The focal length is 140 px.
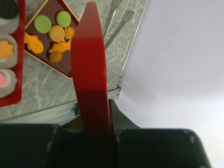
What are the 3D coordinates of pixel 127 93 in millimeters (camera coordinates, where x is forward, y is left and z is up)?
(930, -106, -59)

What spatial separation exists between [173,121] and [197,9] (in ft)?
1.91

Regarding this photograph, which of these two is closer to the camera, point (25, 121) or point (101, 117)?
point (101, 117)

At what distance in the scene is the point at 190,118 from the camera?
72.6 cm

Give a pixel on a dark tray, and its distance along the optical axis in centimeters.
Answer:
(52, 7), 36.3 centimeters

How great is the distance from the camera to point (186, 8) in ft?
2.19

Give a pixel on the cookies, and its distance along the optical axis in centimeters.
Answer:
[56,33], 39.2 centimeters

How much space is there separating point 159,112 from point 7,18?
2.609ft

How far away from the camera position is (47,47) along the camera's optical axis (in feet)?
1.31

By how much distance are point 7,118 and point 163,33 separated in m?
0.78

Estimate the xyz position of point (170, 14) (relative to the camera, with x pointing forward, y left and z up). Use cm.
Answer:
(71.2, -30.8, 36.9)

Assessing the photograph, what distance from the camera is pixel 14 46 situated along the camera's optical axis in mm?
316

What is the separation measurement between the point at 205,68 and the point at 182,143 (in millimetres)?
769

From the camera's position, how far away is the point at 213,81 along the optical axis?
0.65m

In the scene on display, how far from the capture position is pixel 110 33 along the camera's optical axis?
1.960 feet

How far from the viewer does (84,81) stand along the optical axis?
54 millimetres

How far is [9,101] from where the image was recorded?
1.123 feet

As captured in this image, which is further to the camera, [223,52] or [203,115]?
[203,115]

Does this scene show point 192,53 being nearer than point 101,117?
No
